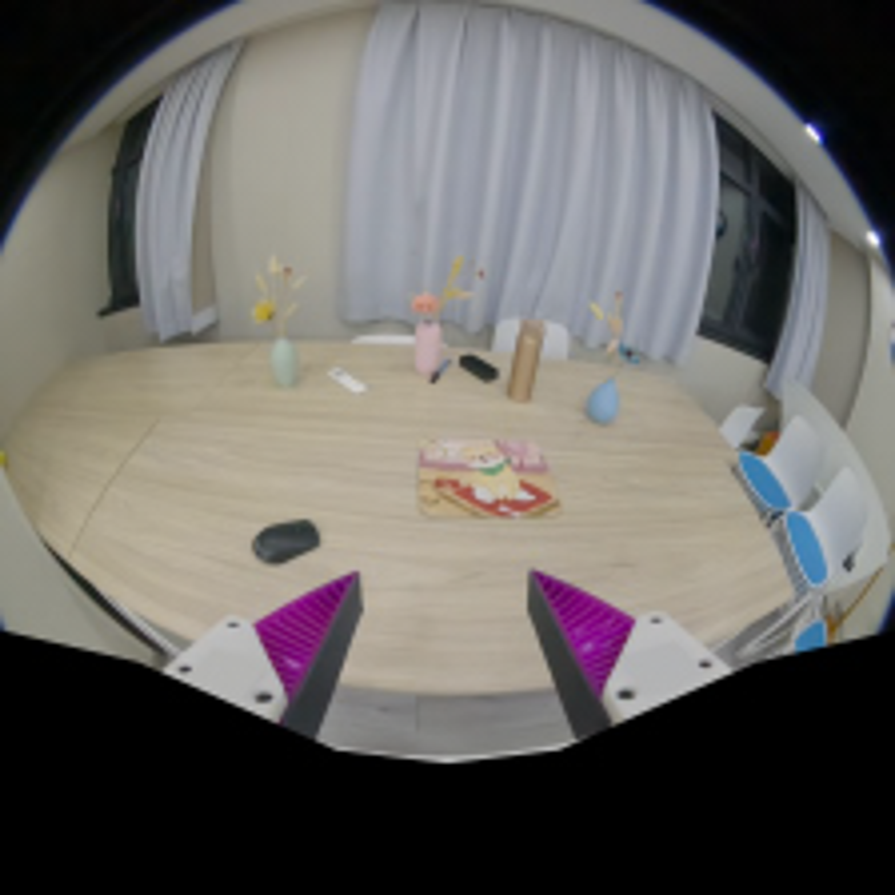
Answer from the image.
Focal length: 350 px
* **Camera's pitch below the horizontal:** 39 degrees
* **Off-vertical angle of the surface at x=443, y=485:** 90 degrees
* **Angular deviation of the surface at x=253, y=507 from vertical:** 90 degrees
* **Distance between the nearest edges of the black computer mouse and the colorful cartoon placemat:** 7.1 inches
